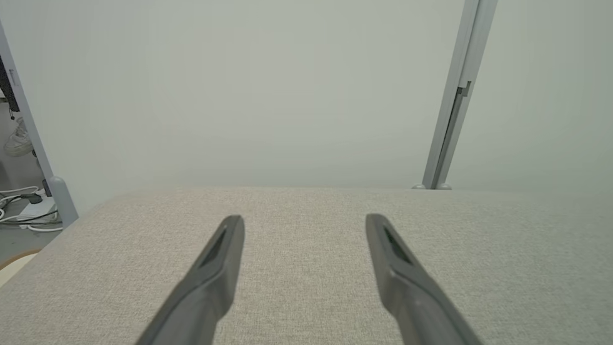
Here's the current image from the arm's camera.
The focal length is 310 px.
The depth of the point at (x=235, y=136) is 29.7 in.
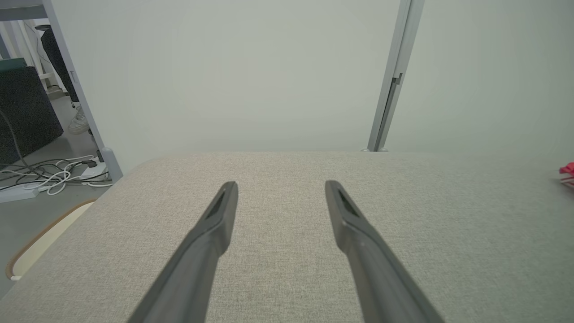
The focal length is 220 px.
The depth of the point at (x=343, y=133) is 30.9 in.
